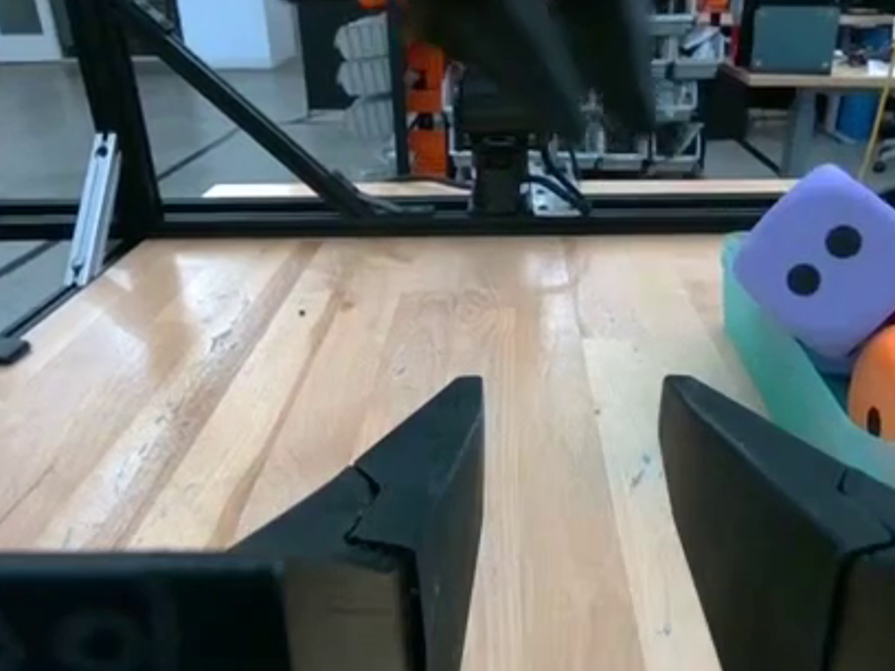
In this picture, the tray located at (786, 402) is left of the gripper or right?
right
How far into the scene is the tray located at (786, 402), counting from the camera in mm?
397
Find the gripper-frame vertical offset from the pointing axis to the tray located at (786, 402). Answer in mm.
144 down
